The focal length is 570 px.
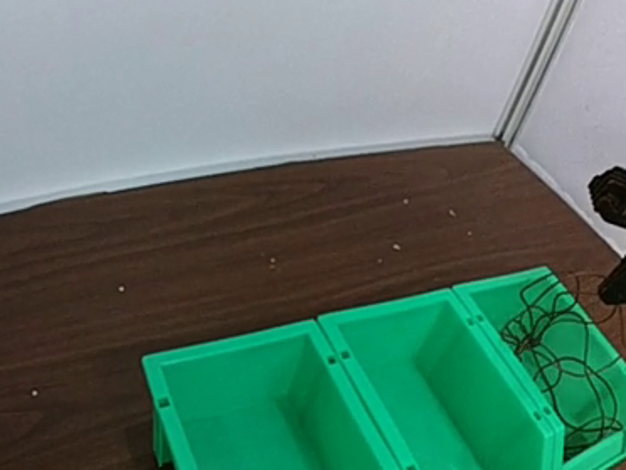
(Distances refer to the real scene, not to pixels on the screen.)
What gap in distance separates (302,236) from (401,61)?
0.278 m

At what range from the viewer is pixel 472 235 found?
2.086 ft

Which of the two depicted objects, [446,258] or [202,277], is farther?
[446,258]

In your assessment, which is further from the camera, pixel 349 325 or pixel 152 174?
pixel 152 174

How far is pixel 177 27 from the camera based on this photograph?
1.685ft

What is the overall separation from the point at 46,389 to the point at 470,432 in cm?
32.6

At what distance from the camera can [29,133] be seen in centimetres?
49.8

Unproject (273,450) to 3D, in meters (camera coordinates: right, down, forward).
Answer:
(-0.028, 0.151, 0.378)

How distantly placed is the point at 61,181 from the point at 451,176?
0.477m

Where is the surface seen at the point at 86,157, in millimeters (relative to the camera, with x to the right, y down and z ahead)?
(-233, -83, 552)

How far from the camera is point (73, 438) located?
1.157ft

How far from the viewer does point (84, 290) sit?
1.490ft

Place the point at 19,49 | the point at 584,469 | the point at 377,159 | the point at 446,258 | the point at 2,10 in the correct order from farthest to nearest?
the point at 377,159, the point at 446,258, the point at 19,49, the point at 2,10, the point at 584,469

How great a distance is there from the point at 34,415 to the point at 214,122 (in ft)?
1.199

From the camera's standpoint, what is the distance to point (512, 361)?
388 mm

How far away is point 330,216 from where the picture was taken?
601mm

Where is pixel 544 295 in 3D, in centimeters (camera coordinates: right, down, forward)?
(20.7, 5.1, 47.7)

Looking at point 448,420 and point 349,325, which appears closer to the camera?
point 349,325

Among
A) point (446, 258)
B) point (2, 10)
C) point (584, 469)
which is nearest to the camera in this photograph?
point (584, 469)

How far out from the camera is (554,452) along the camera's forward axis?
1.146 feet

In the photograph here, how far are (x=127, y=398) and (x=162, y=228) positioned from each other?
192 mm

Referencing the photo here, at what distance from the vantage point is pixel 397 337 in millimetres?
429

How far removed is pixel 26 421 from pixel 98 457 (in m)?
0.061
